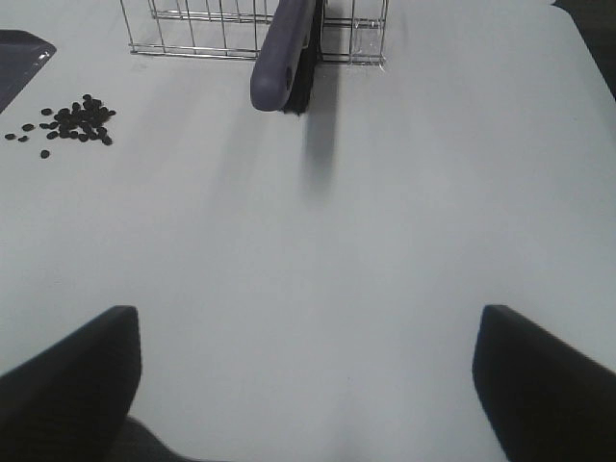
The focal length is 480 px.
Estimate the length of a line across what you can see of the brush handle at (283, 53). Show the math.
Physical span ≈ 3.0 cm
Edges: (262, 46), (298, 59)
Span in the image = √((298 - 262)² + (59 - 46)²) = 38 px
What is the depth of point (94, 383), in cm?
9.6
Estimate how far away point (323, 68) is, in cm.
56.0
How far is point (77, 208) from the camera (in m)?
0.42
